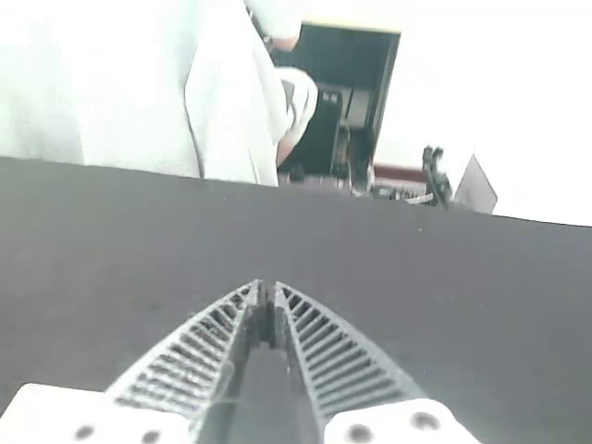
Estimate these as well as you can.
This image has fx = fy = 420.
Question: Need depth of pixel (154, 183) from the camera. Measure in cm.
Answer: 49.0 cm, roughly.

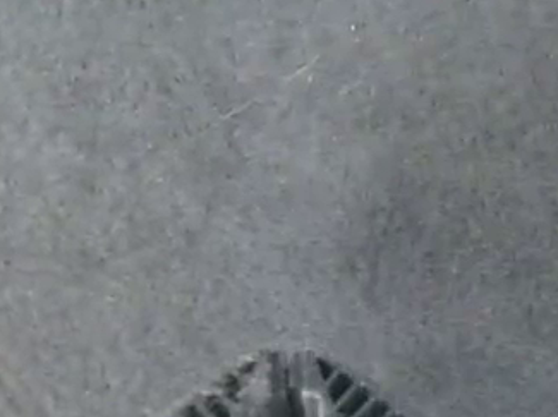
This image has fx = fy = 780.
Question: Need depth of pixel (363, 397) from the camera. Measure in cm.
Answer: 11.6 cm, roughly.

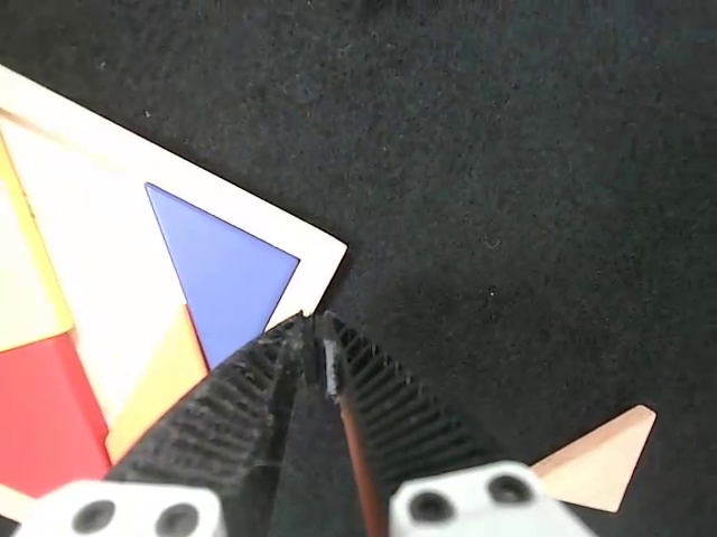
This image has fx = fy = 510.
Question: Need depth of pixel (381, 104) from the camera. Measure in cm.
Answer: 15.1 cm, roughly.

